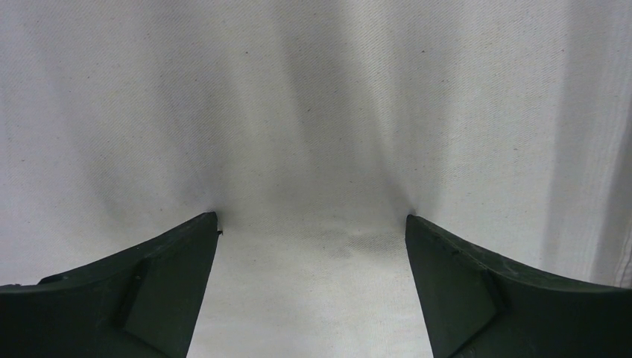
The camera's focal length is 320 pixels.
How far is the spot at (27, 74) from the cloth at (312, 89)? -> About 10.5 centimetres.
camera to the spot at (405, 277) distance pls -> About 16.4 centimetres.
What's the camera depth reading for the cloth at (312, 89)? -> About 11.9 centimetres.
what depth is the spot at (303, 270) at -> About 16.3 centimetres.
